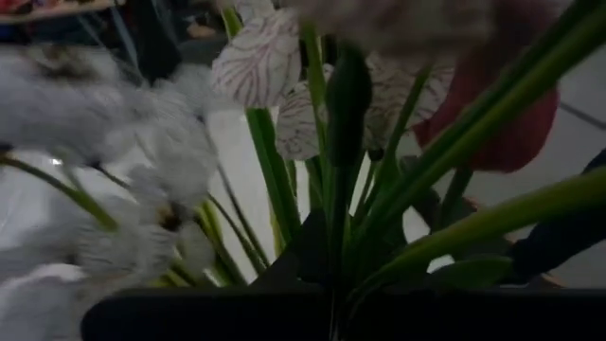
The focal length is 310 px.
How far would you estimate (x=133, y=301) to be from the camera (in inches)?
1.36

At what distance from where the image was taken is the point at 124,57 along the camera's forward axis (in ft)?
9.351

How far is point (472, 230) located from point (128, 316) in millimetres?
48

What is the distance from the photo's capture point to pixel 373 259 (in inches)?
2.74

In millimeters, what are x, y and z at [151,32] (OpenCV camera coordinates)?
(-312, -287, 621)

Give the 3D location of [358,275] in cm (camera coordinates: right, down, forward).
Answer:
(1.2, 2.4, 7.1)

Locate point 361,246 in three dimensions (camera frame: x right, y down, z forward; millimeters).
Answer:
(14, 18, 77)

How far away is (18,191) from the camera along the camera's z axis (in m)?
0.572

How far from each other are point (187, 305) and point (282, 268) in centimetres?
3.2

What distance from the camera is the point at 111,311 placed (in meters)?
0.035

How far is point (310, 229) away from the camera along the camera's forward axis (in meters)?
0.086

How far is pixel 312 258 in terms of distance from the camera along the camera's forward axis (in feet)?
0.228

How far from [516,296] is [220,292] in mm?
34

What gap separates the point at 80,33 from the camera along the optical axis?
2808mm

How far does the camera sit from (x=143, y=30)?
61.2cm
